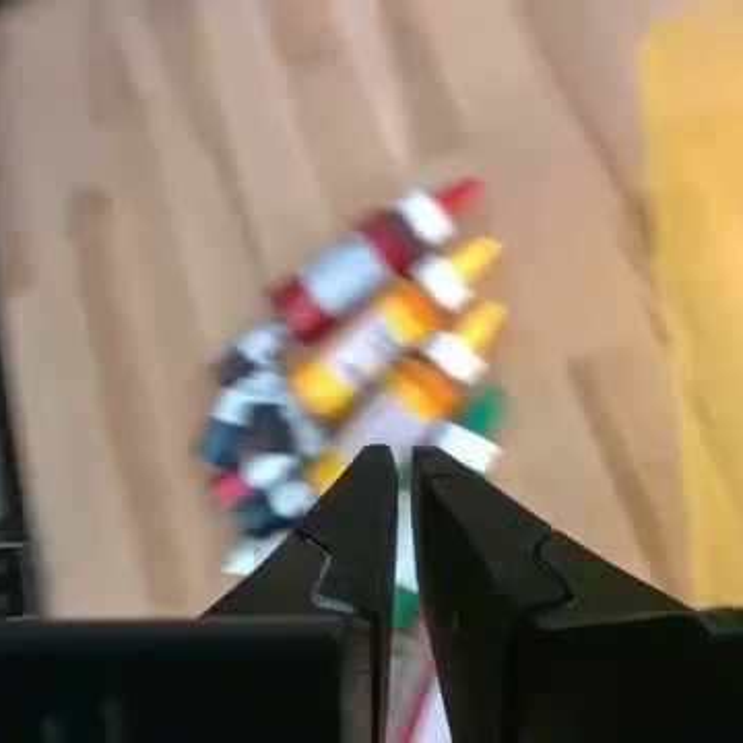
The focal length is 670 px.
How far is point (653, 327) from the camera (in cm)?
30.8
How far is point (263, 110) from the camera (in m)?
0.405
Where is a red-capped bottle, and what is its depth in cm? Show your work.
Location: (405, 230)
Edge pixels: (286, 321), (477, 180)
Apparent span = sqrt((477 - 286)**2 + (321 - 180)**2) = 237 px
Physical span ~ 11.8 cm
Distance from the camera = focal length * physical span / apparent span = 670 * 11.8 / 237 = 33.4 cm
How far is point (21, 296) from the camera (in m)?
0.440
